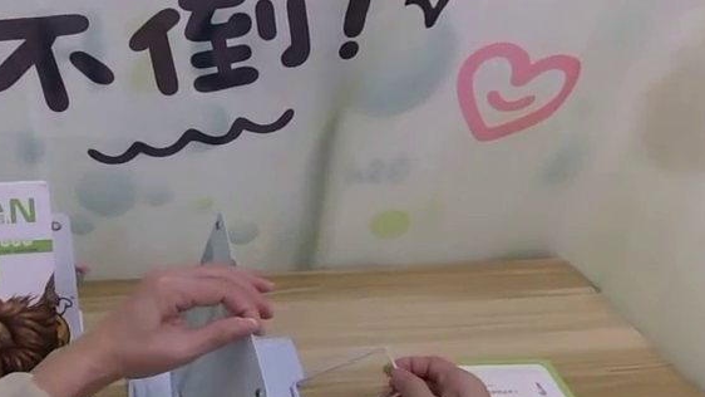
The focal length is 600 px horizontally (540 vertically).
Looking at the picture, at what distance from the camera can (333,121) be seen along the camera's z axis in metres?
0.614

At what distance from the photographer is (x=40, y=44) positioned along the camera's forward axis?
459 mm

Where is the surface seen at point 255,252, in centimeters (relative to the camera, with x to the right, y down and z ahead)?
(-11.0, 6.9, 69.3)

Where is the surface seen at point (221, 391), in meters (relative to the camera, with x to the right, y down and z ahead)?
(-0.092, 0.154, 0.426)

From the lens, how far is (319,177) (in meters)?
0.663

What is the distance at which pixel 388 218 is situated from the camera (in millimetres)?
737

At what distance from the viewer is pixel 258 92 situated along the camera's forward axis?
0.554m

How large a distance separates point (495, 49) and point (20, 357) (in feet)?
1.794

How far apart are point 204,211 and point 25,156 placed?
19.8 cm

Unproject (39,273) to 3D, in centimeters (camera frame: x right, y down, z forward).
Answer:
(-25.9, 7.1, 46.0)

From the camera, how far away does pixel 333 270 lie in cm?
76.0

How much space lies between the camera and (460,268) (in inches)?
31.45

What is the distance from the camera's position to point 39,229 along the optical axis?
45.8cm

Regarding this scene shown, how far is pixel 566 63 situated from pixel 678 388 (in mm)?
365

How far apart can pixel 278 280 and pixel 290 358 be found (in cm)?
14.2

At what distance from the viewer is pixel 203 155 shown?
58.1cm
